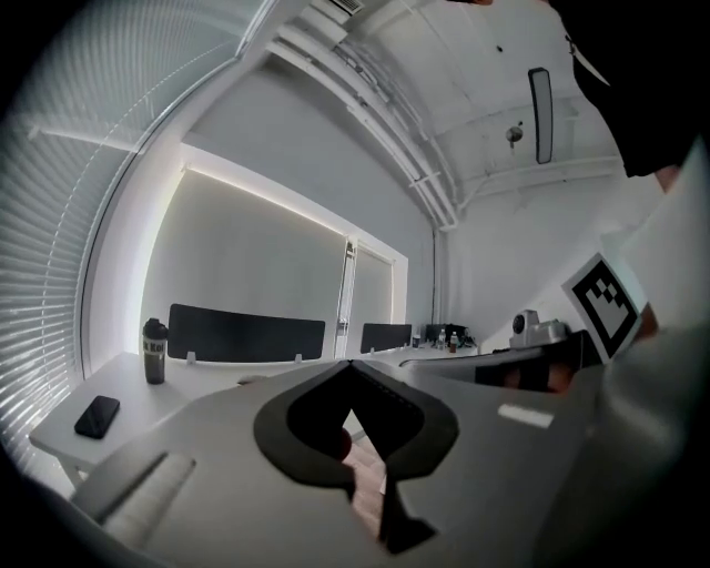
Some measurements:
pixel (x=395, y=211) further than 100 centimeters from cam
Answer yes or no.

yes

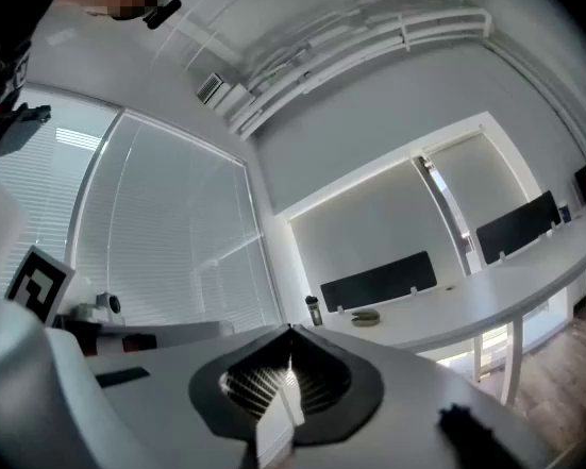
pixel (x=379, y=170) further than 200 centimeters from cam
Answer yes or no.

no

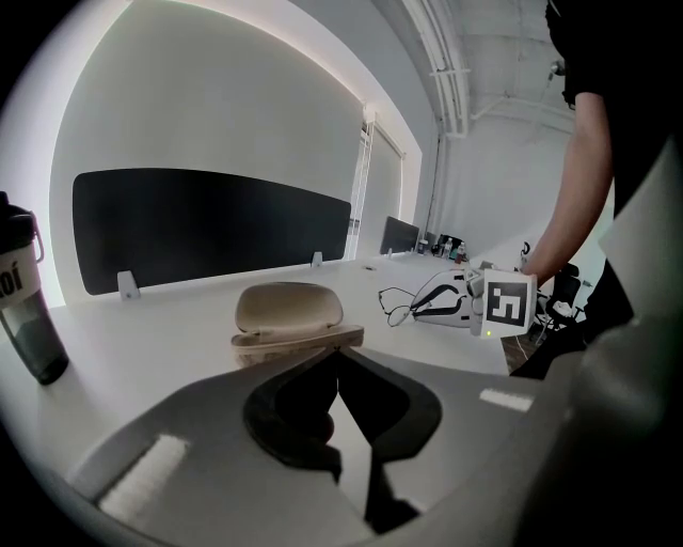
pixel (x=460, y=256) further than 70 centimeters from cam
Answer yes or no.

yes

